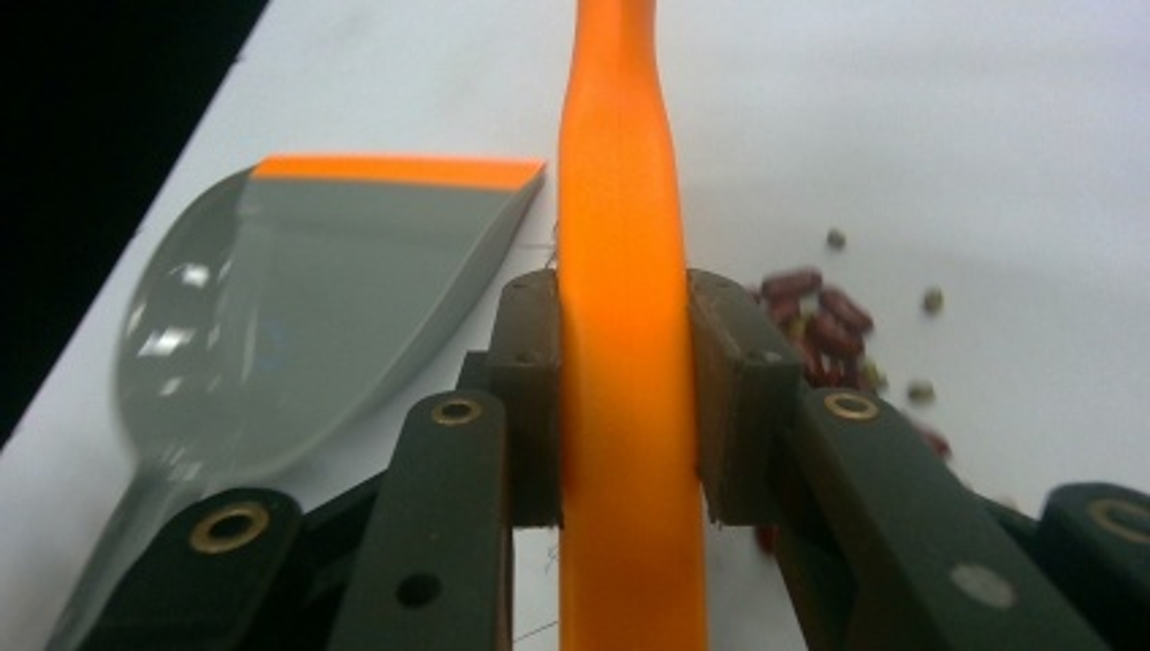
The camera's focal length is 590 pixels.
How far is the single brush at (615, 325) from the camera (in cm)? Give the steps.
Real size ≈ 1.9 cm
Opposite edges: (562, 328), (690, 323)
Size in pixels = √((690 - 562)² + (328 - 323)²) = 128 px
Distance from the camera = focal length · real size / size in pixels = 590 · 1.9 / 128 = 8.8 cm
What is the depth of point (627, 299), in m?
0.084
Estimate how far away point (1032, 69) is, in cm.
16.5
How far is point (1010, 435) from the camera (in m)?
0.136
